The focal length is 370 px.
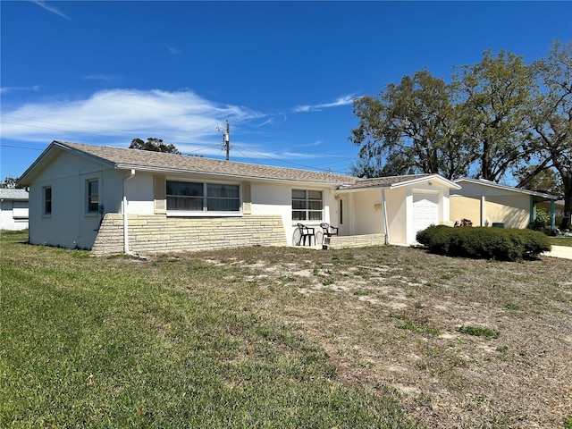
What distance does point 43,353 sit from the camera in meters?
3.44

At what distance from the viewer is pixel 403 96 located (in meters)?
32.4

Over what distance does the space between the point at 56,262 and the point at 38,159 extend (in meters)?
7.91

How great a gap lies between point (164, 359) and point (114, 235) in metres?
8.94

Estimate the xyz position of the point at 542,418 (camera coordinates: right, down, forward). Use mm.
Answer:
(1888, 1501, 2697)

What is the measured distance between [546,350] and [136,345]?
14.4 feet

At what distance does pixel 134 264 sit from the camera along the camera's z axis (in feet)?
30.6

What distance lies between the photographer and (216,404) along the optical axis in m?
2.66

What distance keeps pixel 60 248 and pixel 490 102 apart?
30427mm

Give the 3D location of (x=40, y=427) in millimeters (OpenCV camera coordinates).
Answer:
(-1571, 1365, 2350)

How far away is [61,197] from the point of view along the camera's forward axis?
14484 millimetres

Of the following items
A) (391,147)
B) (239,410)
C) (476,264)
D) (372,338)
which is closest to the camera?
(239,410)

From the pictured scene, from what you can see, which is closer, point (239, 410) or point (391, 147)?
point (239, 410)

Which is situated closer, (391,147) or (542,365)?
(542,365)

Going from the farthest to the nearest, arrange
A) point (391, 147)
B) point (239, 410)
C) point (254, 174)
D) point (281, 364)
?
1. point (391, 147)
2. point (254, 174)
3. point (281, 364)
4. point (239, 410)

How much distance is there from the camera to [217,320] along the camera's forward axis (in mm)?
4574

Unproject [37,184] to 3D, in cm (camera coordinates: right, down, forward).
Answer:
(-1097, -132, 1623)

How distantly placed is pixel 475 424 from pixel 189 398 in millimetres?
2059

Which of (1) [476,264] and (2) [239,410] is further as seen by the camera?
(1) [476,264]

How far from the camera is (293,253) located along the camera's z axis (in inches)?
476

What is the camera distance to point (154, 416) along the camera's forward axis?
2504 millimetres

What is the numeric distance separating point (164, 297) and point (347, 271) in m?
4.73

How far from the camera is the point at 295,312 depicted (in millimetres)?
5180
